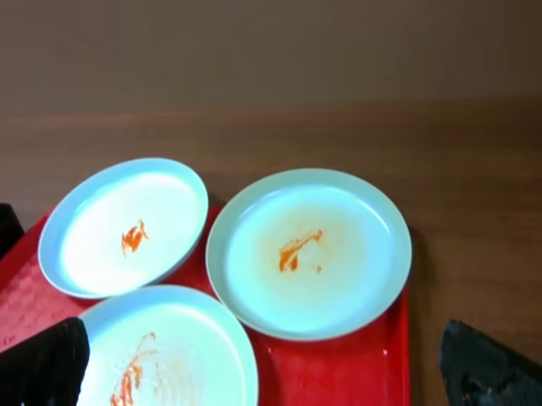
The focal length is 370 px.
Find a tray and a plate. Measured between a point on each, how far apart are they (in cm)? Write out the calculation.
Tray: pixel (348, 370), depth ≈ 27.4 cm
Plate: pixel (309, 247), depth ≈ 35.1 cm
Offset across the image ≈ 8.5 cm
Depth offset = 35.1 - 27.4 = 7.7 cm
Straight-line distance = sqrt(offset across the image^2 + depth offset^2) = sqrt(8.5^2 + 7.7^2) = 11.5 cm
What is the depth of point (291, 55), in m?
0.56
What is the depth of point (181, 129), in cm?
59.3
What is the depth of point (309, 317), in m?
0.30
